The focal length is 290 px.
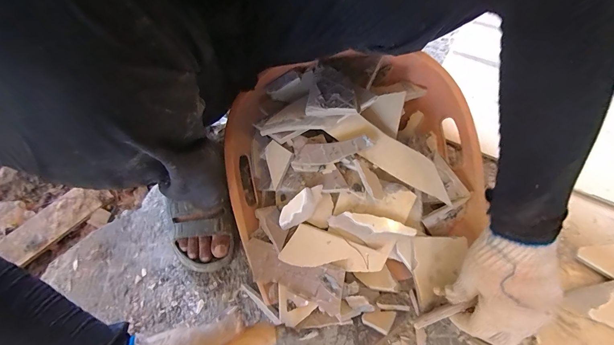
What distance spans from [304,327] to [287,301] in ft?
0.148

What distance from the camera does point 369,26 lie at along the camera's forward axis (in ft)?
1.099

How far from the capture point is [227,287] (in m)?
0.492

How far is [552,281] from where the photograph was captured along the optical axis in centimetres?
31.9

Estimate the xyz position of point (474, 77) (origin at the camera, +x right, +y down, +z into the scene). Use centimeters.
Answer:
(38.8, -22.1, 68.3)

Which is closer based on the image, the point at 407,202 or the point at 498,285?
the point at 498,285

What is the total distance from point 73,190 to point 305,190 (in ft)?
2.000

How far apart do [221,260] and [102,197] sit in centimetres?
35.9

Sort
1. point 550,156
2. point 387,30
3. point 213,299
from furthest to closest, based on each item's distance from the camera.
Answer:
point 213,299, point 387,30, point 550,156

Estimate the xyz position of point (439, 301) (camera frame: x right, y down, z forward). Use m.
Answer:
(0.193, 0.189, 0.429)

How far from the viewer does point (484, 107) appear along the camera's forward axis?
681 millimetres

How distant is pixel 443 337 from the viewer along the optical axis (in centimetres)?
43.5

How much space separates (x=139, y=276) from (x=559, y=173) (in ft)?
1.965

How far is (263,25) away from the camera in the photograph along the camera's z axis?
402 mm

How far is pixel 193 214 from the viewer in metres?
0.482

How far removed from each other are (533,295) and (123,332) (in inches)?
17.82

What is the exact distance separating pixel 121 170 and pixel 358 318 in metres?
0.380

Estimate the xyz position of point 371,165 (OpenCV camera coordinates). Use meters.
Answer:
(0.092, -0.010, 0.424)

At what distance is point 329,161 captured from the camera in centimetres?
41.0

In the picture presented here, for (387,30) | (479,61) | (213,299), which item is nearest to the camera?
(387,30)

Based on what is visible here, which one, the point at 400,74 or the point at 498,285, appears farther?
the point at 400,74

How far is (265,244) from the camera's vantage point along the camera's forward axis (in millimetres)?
453

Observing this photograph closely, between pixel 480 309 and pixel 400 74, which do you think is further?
pixel 400 74
